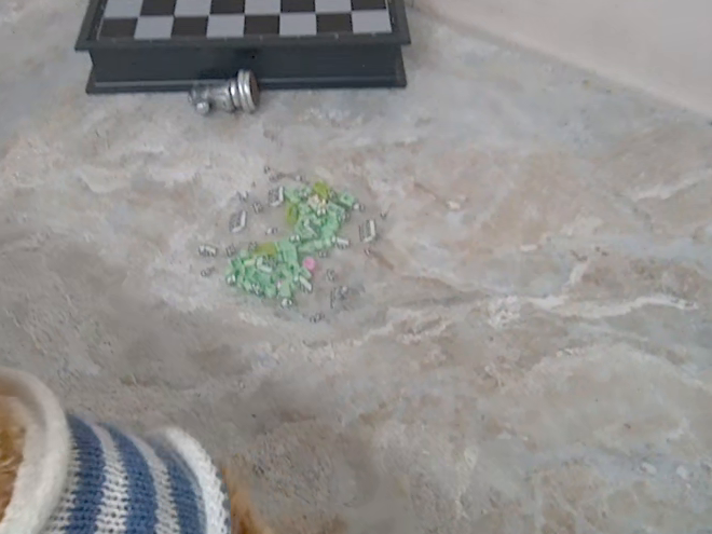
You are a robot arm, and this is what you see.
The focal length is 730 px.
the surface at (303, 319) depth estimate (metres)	0.422
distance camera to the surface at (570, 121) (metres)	0.541
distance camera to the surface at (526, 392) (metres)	0.403
